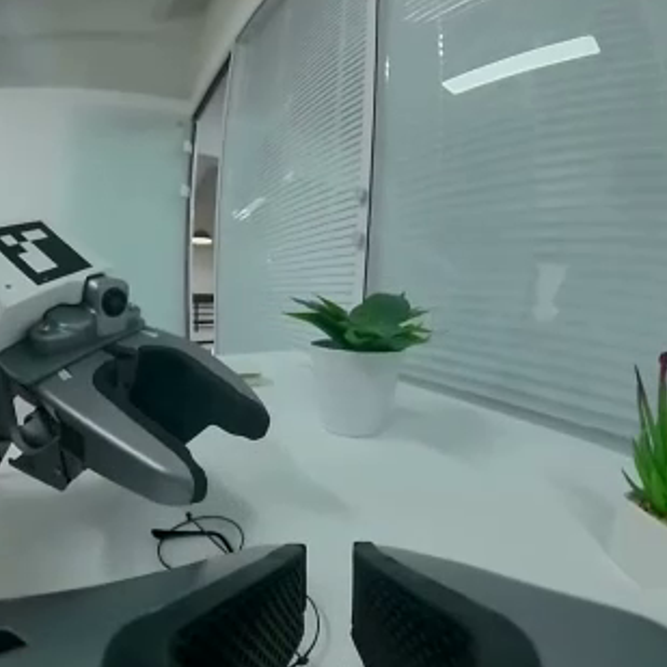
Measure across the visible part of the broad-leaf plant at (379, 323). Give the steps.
Actual size ~ 13.1 cm
Edge pixels: (303, 323), (424, 323)
Apparent size = 424 - 303 = 121 px
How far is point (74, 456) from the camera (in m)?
0.13
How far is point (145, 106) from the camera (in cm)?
175.9
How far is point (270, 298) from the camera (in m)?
1.10
